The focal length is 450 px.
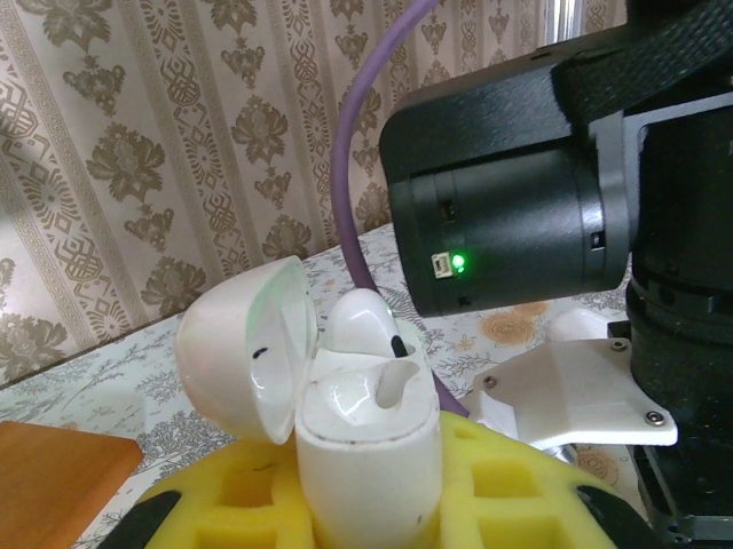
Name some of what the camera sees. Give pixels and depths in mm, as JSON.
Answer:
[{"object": "white charging case", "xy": [369, 452], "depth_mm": 52}]

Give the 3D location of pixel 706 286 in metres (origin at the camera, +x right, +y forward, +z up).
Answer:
(0.092, 0.121, -0.003)

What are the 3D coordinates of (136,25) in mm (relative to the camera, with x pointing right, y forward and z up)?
(-208, 394, 223)

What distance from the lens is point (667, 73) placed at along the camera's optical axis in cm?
9.5

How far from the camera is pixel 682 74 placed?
9.5 centimetres

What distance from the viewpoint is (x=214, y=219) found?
489 mm

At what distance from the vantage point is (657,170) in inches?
4.67

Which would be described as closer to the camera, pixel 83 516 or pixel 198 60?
pixel 83 516

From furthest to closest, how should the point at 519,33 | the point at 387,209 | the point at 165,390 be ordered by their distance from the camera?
the point at 519,33, the point at 387,209, the point at 165,390

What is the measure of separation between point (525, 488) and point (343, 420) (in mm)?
31

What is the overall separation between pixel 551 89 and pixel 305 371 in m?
0.086

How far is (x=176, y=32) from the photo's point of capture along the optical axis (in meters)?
0.415

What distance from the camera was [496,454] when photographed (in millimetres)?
69

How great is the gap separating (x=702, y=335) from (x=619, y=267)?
1.56 inches

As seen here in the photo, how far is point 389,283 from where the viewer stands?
0.480m

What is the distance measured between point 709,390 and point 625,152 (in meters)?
0.080

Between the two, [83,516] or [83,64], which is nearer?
[83,516]

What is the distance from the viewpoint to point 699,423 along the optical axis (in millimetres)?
141
